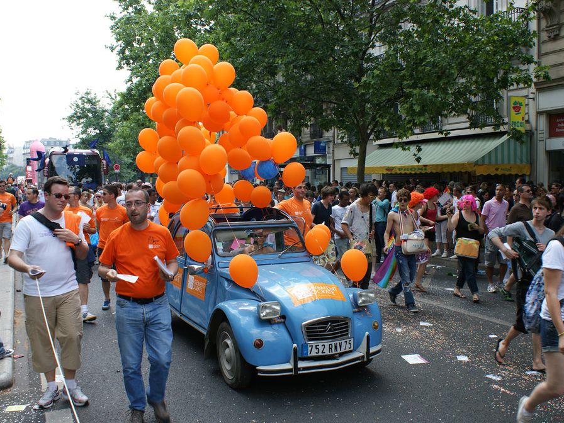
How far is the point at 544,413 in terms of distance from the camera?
4246mm

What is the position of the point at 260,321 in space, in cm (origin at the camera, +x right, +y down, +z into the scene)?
(-19, 101, 463)

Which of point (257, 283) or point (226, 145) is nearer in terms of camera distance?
point (257, 283)

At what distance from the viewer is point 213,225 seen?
5.85 m

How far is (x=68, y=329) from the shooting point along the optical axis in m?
4.44

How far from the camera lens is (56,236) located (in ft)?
14.4

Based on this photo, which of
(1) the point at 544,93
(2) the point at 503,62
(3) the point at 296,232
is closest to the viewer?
(3) the point at 296,232

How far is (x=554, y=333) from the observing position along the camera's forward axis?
11.4 feet

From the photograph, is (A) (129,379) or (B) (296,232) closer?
(A) (129,379)

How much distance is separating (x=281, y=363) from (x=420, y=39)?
13308mm

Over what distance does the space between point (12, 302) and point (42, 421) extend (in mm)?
4610

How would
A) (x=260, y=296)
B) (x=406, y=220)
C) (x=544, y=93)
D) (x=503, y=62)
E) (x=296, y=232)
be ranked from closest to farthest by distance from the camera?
(x=260, y=296) < (x=296, y=232) < (x=406, y=220) < (x=503, y=62) < (x=544, y=93)

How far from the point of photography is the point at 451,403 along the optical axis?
4457 mm

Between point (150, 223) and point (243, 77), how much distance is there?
12831 mm

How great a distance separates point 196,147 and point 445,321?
14.2ft

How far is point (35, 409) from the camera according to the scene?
4457 mm

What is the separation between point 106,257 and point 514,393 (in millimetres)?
3840

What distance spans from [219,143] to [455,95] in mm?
10240

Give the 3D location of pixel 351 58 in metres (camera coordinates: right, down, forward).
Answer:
(2.08, -4.59, 15.15)

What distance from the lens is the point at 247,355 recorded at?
4490 millimetres

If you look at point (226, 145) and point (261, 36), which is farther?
point (261, 36)

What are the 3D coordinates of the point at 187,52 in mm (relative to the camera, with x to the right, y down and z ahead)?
(-1168, -1961, 6278)

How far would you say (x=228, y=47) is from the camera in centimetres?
1623
